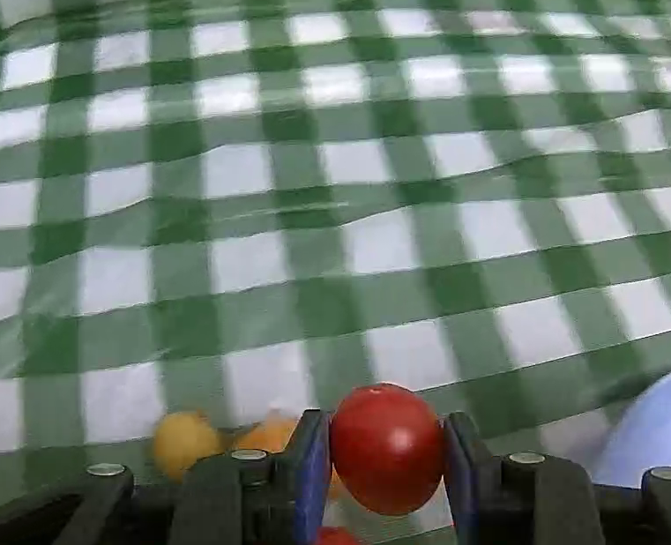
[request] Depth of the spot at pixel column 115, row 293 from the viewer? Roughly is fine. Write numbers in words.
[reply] twenty-eight centimetres
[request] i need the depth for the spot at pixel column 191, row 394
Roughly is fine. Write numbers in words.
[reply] twenty-six centimetres
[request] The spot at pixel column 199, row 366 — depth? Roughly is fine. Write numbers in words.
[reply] twenty-seven centimetres
